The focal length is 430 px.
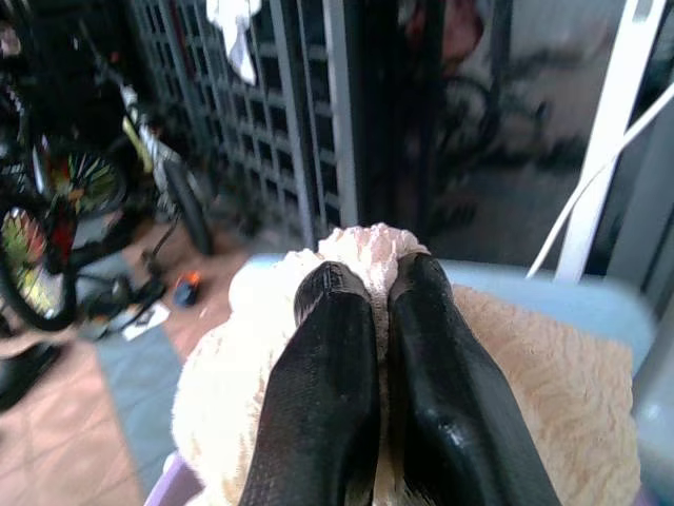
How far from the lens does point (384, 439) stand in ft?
0.234

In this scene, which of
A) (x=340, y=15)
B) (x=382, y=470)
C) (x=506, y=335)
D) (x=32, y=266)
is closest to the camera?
(x=382, y=470)

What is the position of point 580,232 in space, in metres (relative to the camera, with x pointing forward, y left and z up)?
(0.670, -0.384, 0.025)

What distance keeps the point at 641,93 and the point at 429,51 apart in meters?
0.452

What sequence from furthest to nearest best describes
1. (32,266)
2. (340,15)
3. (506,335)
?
(32,266) > (340,15) > (506,335)

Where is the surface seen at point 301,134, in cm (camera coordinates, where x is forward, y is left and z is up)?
(112.3, 9.6, 30.1)

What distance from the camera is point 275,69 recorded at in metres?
1.150

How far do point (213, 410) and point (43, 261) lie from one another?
1489 millimetres

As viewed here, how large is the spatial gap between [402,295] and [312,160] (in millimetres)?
1117

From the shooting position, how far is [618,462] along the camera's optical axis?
8.8 centimetres

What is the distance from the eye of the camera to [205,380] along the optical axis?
112mm

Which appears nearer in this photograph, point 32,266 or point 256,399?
point 256,399

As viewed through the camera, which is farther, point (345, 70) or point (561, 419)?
point (345, 70)

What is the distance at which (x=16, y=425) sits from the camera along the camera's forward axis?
1129 mm

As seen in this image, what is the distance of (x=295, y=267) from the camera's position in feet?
0.358

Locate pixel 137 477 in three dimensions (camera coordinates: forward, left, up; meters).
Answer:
(0.960, 0.456, -0.519)

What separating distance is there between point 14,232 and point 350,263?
4.883 feet

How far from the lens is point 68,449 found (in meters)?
1.053

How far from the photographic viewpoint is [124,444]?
3.433 feet

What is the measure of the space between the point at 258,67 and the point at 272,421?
1.288m

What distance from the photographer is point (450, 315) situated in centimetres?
7.0

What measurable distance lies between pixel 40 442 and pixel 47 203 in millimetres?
716

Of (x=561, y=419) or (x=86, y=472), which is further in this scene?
(x=86, y=472)
